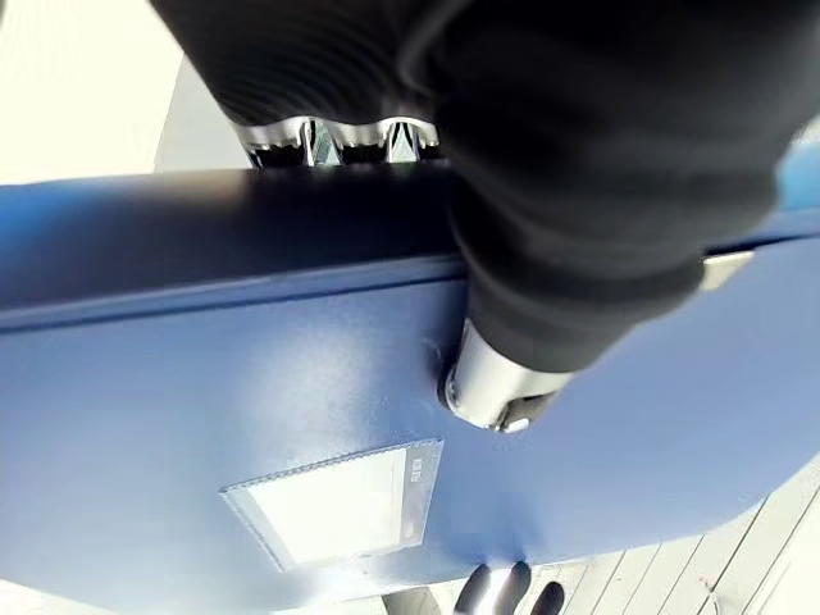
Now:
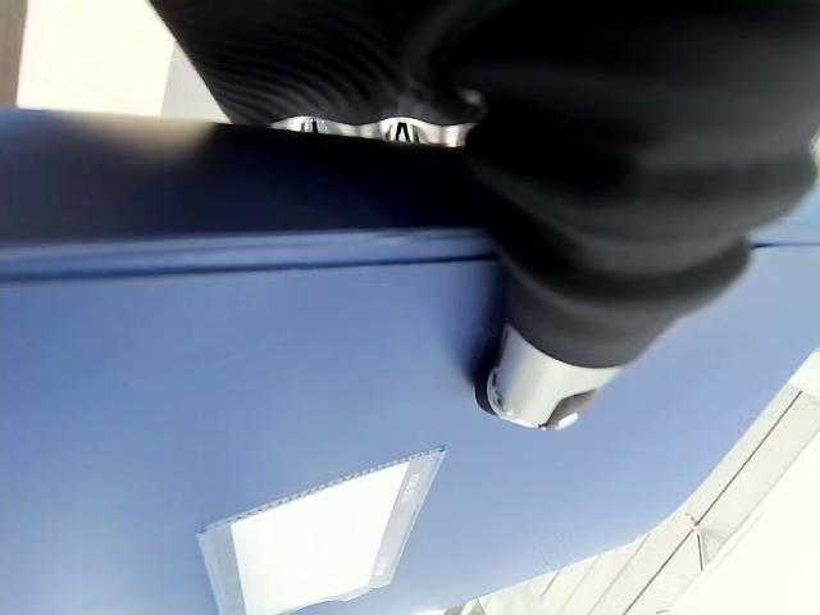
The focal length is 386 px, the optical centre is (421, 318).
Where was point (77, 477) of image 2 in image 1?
out of view
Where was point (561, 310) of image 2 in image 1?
on the gripper
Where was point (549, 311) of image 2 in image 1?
on the gripper
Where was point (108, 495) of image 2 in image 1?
out of view
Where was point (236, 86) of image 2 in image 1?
on the gripper
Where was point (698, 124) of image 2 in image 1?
on the gripper
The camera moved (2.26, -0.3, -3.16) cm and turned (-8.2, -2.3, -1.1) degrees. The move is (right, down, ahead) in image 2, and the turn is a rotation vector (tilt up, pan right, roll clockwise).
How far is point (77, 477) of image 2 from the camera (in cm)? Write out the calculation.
Same point in image 1: out of view, so can't triangulate
Estimated depth ≈ 7.6 cm
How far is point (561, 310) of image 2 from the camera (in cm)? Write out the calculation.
Same point in image 1: it moves with the camera, so can't triangulate
Estimated depth ≈ 6.9 cm
